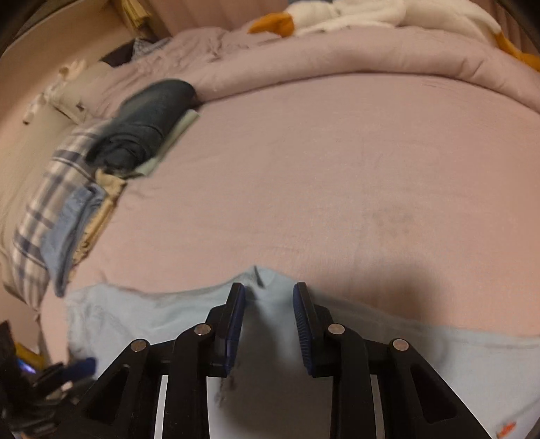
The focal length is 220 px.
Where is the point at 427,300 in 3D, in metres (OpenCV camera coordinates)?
(0.089, 0.044, 0.091)

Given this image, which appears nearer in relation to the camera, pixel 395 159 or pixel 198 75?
pixel 395 159

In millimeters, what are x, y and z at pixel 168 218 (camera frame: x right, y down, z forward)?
(-115, -2, 225)

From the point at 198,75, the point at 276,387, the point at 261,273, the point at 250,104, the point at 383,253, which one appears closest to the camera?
the point at 276,387

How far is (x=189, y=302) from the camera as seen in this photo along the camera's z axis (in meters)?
0.141

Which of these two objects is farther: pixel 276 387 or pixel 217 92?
pixel 217 92

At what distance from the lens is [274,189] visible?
186 mm

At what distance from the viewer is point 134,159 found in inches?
12.30

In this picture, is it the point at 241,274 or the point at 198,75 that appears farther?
the point at 198,75

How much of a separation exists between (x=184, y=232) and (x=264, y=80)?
31.1 centimetres

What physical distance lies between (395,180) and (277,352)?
14.5 centimetres

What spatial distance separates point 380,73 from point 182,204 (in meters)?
0.353

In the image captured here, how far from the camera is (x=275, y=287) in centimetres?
12.9

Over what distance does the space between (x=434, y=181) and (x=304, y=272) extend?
12.4cm

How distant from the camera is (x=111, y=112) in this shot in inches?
20.40

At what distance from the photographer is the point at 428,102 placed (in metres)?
0.183

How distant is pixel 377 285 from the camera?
4.34 inches

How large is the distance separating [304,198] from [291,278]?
0.066 meters

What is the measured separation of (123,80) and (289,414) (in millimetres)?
939

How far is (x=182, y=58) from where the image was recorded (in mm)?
641

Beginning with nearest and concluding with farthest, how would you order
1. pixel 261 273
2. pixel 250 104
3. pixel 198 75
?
pixel 261 273 → pixel 250 104 → pixel 198 75

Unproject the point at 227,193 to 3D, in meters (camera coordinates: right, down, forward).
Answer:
(-0.042, -0.026, 0.209)

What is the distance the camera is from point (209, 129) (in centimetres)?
32.6
